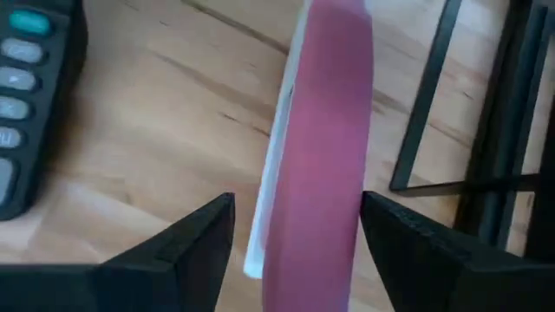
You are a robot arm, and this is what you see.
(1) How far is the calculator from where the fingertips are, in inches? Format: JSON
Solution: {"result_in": 5.7}
